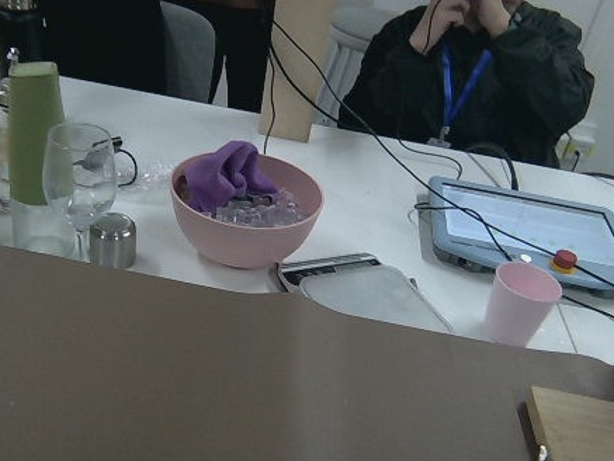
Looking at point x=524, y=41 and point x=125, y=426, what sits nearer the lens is point x=125, y=426.
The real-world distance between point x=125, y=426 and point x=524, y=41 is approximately 103.9 centimetres.
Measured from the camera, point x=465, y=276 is 92.2 centimetres away.
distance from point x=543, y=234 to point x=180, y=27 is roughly 80.9 centimetres
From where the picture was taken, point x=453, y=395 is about 56.5 centimetres away.
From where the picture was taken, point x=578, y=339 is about 84.7 centimetres away.
